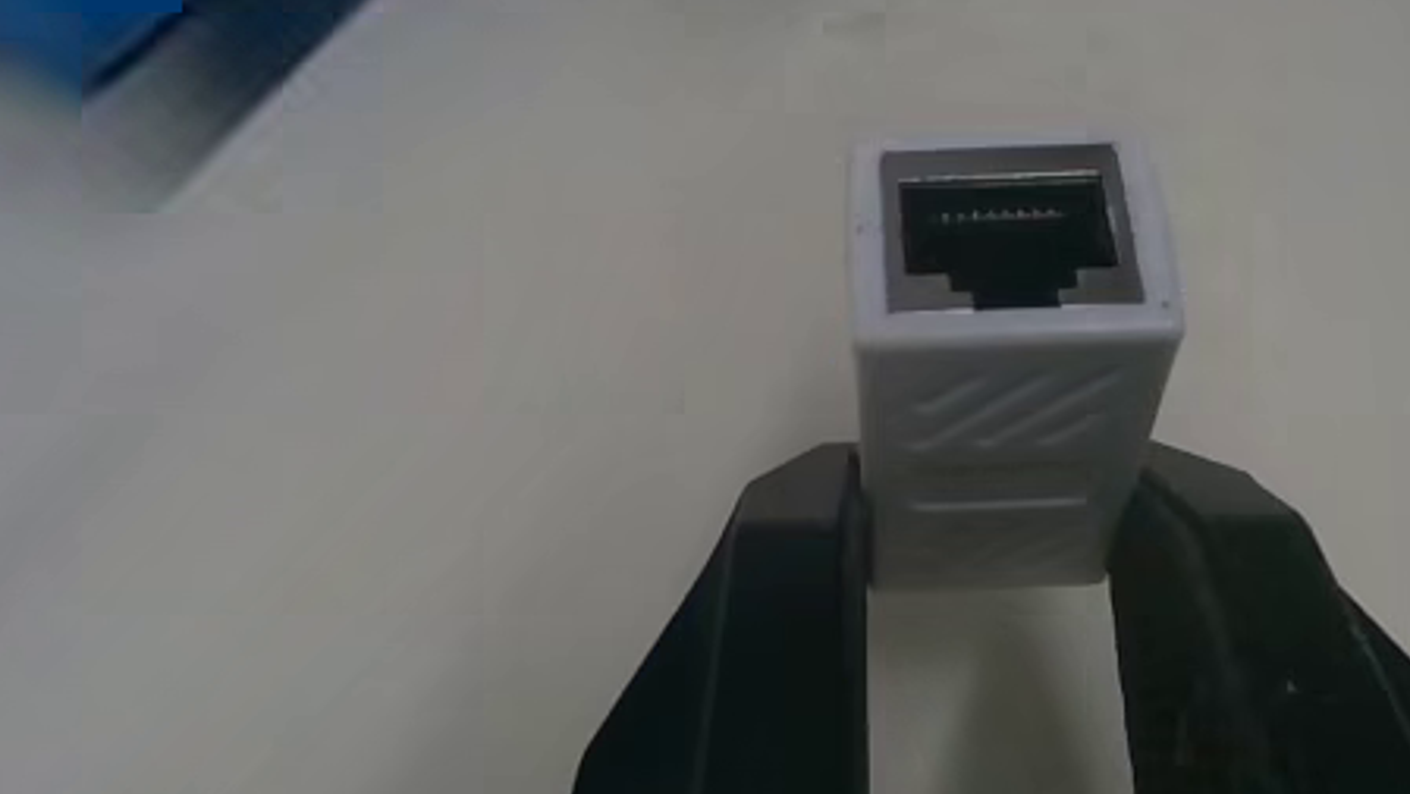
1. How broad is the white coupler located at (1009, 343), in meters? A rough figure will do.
0.02
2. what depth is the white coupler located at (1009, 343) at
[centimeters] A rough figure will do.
8
